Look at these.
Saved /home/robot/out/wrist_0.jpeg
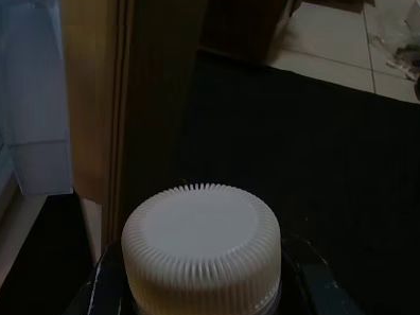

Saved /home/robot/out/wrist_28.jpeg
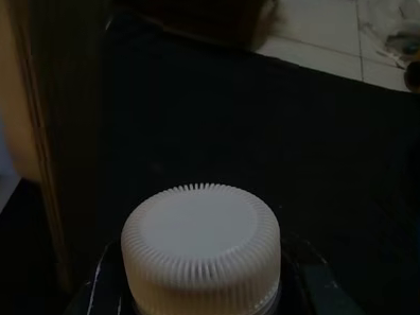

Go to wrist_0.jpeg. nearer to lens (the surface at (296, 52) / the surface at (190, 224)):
The surface at (190, 224)
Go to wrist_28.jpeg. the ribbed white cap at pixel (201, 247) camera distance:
2.7 inches
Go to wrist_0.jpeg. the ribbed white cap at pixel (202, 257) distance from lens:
2.6 inches
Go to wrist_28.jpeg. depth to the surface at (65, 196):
13.2 inches
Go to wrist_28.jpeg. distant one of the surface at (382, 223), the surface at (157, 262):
The surface at (382, 223)
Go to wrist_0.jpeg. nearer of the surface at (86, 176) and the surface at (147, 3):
The surface at (147, 3)
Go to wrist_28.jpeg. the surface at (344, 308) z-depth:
2.8 inches
